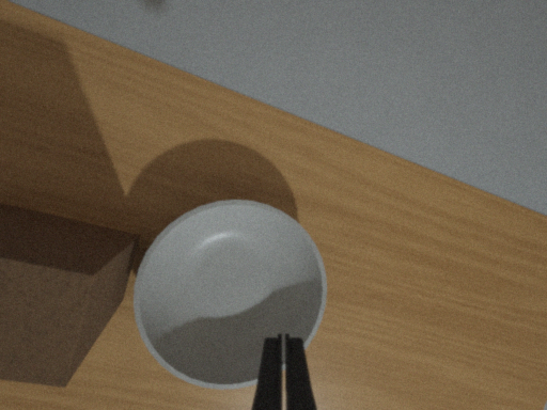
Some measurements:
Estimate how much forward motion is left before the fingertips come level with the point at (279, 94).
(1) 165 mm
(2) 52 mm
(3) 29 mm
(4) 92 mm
1
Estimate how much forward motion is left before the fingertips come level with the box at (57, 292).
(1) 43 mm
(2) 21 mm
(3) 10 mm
2
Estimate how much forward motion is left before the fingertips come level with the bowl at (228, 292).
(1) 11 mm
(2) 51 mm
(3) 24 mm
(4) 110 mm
4
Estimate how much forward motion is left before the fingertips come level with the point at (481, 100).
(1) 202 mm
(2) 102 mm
1
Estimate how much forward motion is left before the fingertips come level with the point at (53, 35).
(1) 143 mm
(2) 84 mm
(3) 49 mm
1
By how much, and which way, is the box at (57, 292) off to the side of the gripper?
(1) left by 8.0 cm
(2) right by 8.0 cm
1
